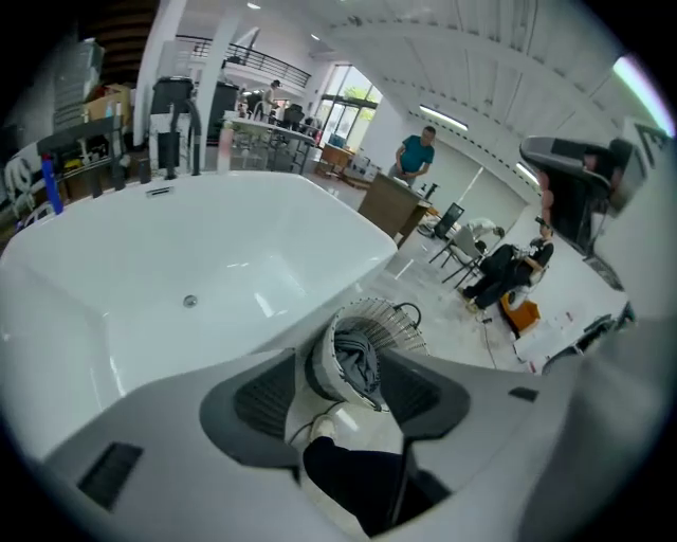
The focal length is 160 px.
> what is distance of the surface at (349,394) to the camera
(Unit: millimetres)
About 390 millimetres.
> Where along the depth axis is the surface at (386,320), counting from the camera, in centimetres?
About 68.5 centimetres.
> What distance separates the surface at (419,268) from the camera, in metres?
About 2.110 metres.
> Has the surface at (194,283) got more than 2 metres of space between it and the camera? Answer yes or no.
No.
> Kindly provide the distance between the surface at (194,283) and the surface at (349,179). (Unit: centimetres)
About 467.6 centimetres.
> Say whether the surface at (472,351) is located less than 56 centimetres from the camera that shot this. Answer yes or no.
No.
